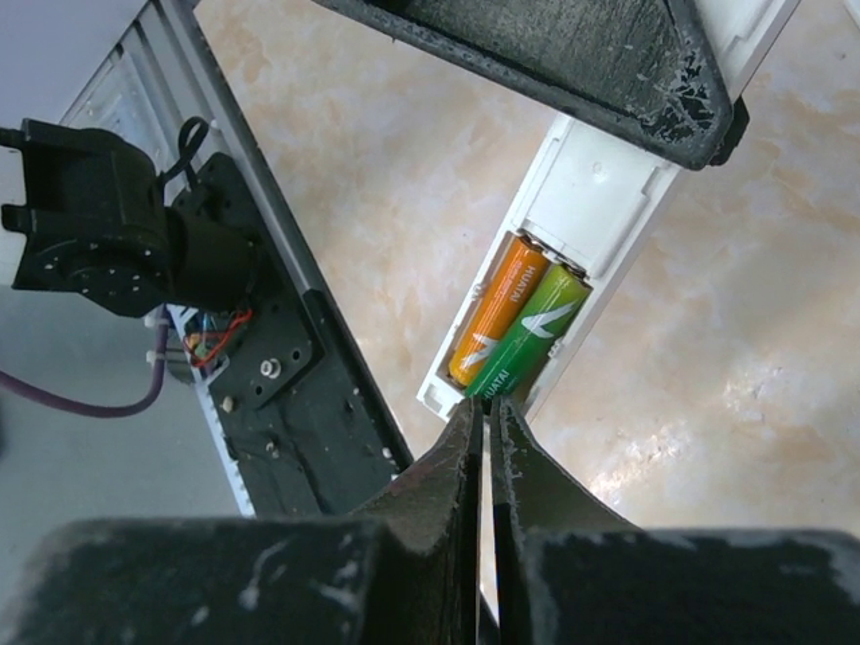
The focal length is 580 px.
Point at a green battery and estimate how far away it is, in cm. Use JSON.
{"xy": [542, 321], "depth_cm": 13.3}
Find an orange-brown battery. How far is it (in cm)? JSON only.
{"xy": [523, 268], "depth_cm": 13.2}
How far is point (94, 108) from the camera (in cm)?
55.1
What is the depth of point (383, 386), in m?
0.36
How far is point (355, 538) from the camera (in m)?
0.03
